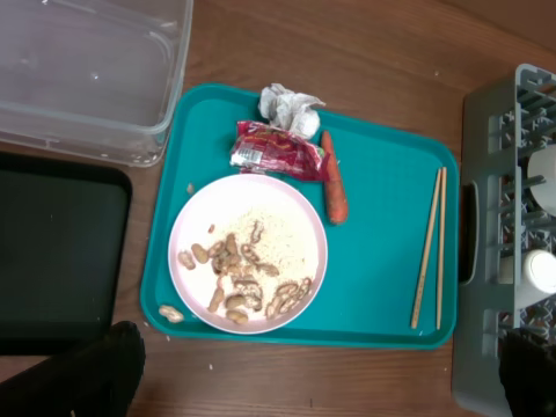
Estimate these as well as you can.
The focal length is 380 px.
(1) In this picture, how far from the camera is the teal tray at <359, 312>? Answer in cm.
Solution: 49.8 centimeters from the camera.
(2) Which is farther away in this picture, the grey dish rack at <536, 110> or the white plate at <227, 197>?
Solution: The grey dish rack, it's more distant.
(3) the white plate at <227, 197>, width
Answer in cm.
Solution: 18.6 centimeters
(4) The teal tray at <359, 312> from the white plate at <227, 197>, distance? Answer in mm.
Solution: Somewhere around 227 millimeters.
